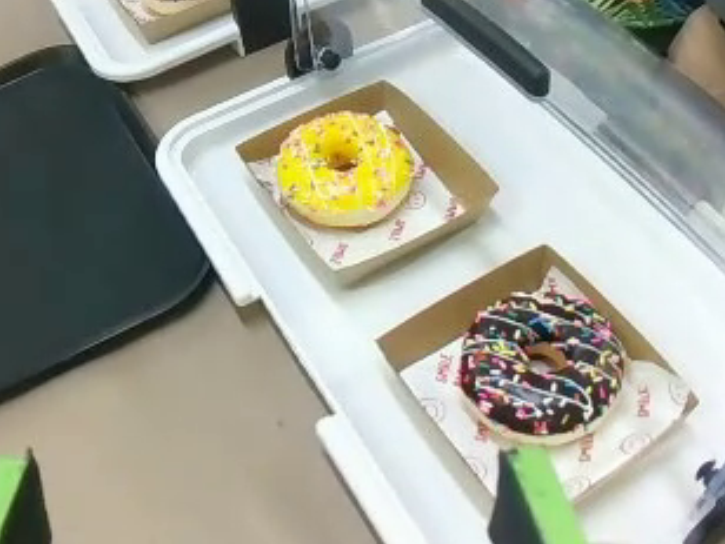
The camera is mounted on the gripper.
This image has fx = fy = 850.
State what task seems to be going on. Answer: Picking up or serving donuts
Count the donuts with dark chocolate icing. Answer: There is one donut with dark chocolate icing.
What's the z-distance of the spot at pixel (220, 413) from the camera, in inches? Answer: 19.7
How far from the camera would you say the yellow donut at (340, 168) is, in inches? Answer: 22.9
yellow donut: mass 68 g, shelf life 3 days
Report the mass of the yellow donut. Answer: The yellow donut has a mass of 68 g.
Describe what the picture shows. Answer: Two frosted donuts with sprinkles sit in paper boxes on a white tray, with a black tray beside it on a beige surface.
